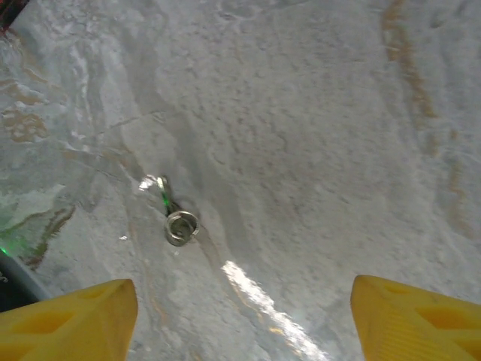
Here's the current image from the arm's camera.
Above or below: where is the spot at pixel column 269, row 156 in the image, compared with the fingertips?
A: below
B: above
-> B
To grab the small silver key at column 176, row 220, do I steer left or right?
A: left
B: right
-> A
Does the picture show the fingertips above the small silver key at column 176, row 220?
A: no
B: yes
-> A
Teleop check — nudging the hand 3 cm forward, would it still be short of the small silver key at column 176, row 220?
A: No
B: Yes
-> B
